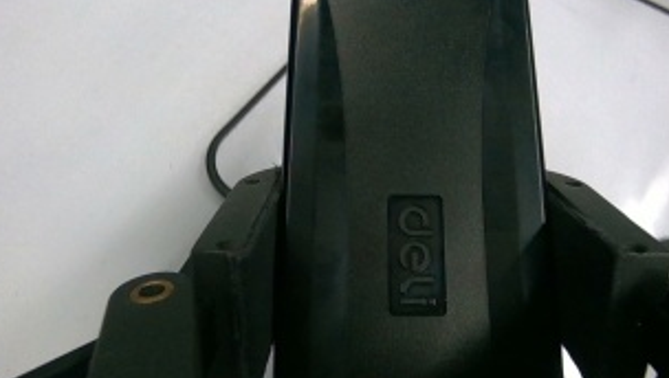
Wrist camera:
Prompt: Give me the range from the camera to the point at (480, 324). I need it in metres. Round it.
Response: 0.07 m

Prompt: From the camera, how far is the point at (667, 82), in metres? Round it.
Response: 0.21 m

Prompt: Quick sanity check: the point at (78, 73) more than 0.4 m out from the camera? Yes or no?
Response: no

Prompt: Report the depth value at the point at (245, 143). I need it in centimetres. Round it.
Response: 19 cm

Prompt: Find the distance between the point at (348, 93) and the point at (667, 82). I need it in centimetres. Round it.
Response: 20 cm

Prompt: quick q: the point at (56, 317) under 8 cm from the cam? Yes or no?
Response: no

